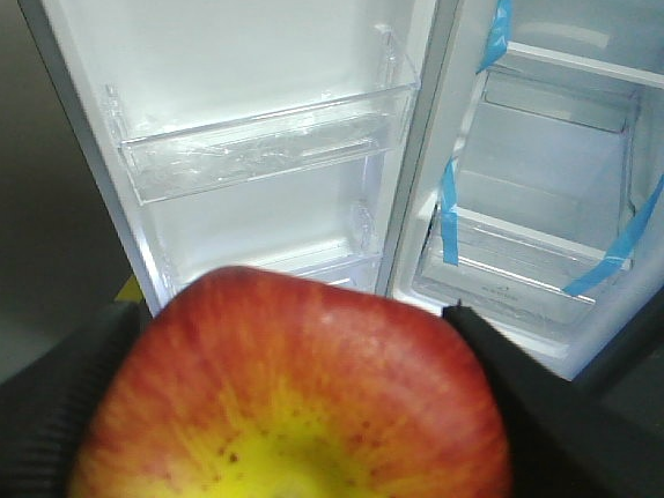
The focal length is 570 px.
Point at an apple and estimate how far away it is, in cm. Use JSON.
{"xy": [272, 385], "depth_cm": 8.7}
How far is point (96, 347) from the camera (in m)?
0.09
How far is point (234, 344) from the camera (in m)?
0.09
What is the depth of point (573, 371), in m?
1.06
